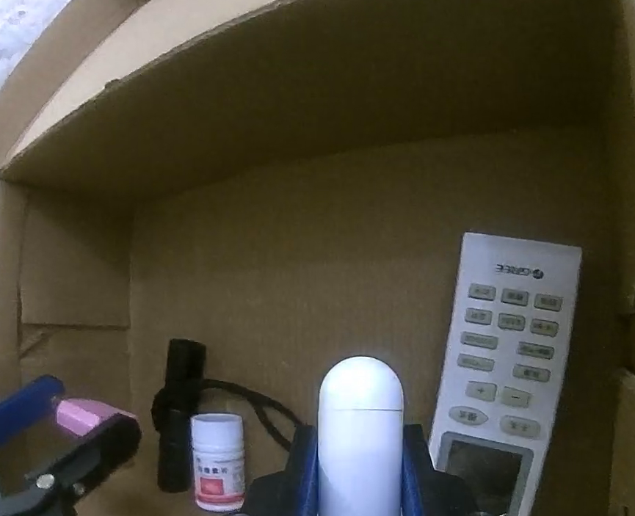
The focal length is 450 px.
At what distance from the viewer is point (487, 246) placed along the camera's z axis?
154 mm

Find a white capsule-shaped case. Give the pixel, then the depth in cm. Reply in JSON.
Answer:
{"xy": [361, 468], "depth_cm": 9.6}

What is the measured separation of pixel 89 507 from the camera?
0.19 m

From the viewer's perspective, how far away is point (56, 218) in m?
0.24

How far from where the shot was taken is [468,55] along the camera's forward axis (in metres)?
0.12

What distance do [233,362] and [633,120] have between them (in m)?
0.20

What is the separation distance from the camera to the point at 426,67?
5.21 inches

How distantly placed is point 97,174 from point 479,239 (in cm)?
19.1

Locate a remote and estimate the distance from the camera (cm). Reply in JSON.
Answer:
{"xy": [504, 364], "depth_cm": 14.5}

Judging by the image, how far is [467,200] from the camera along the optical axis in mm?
178

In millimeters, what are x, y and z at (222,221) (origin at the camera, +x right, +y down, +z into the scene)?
(-53, -21, 246)

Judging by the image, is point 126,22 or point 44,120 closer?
point 44,120

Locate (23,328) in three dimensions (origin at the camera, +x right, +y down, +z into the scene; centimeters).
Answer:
(-16.6, 3.2, 21.3)

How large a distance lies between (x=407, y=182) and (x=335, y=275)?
53mm

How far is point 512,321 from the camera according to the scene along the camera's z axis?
0.14m

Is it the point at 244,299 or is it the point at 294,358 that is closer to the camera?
the point at 294,358

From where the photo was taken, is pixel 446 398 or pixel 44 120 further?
pixel 44 120

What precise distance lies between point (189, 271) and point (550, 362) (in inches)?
7.68

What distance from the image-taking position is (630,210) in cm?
10.7
